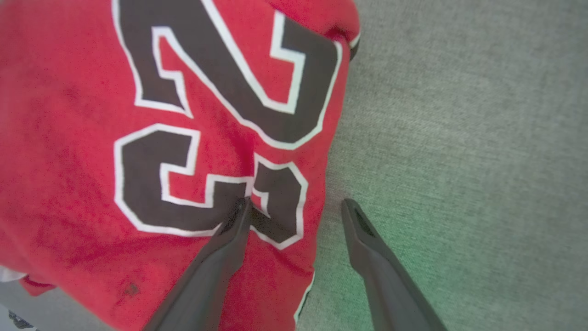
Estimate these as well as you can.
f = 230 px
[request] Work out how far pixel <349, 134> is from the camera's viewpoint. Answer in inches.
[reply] ~4.0 inches
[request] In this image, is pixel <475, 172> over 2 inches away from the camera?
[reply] Yep
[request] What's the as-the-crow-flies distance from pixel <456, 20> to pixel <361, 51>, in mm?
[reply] ~41 millimetres
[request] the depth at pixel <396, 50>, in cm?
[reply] ~9.7 centimetres
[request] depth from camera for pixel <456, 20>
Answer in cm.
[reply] ~9.3 centimetres
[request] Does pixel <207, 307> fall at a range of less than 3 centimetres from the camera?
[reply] Nope
